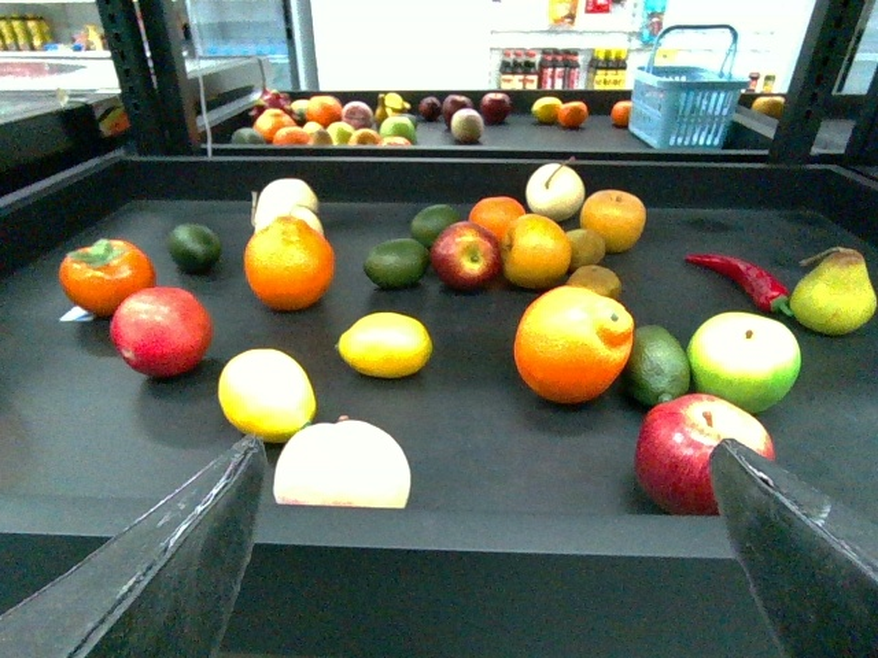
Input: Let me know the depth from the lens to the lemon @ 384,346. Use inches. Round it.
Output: It's 19 in away.
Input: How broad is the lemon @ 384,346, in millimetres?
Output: 59 mm
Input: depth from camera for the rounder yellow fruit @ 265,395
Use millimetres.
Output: 416 mm, roughly.
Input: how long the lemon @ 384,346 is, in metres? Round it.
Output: My estimate is 0.09 m.
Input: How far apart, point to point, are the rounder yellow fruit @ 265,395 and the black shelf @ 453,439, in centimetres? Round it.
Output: Estimated: 15 cm.
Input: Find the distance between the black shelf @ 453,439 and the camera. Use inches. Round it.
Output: Approximately 17 in.
